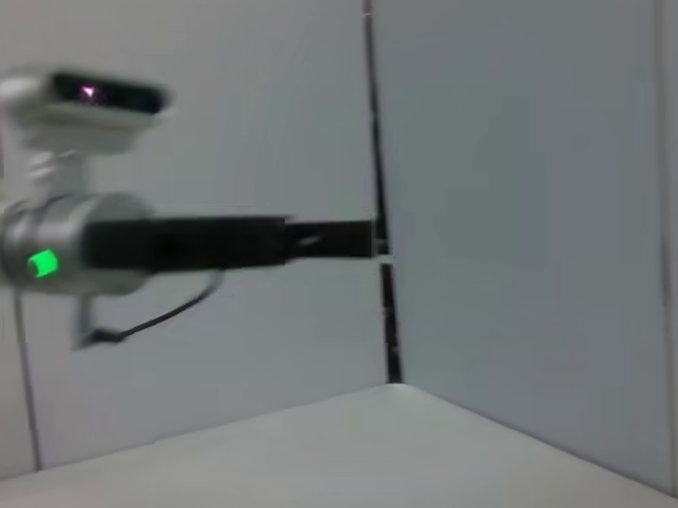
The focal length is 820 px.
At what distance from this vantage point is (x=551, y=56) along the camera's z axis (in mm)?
670

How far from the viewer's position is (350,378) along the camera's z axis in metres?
0.973

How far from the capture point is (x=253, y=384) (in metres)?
0.915

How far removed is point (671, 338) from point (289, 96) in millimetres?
474

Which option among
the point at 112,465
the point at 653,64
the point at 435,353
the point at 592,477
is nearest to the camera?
the point at 653,64

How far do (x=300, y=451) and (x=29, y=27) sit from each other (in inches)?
18.88

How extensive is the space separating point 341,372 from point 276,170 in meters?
0.251

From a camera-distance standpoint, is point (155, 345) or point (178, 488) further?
point (155, 345)

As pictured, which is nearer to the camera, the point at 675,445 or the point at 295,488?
the point at 675,445

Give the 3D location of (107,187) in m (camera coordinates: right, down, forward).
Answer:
(-0.231, -0.067, 0.816)

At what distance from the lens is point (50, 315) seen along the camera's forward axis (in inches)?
31.78

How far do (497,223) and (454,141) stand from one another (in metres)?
0.098

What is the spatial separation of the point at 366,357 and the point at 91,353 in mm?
321

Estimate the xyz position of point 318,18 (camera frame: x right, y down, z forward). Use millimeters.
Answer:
(-23, -260, 897)

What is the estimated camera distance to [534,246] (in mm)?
733

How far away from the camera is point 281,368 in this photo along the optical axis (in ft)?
3.050

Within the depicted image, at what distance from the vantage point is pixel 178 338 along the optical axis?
2.852 feet

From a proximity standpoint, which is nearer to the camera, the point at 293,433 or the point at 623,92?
the point at 623,92

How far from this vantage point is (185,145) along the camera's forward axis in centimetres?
84.8

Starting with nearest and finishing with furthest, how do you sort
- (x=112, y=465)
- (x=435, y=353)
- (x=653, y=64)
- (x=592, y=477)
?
(x=653, y=64) → (x=592, y=477) → (x=112, y=465) → (x=435, y=353)

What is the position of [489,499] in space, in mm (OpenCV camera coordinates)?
(121, 198, 669)

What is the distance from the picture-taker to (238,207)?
0.882m

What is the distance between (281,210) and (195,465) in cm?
28.6
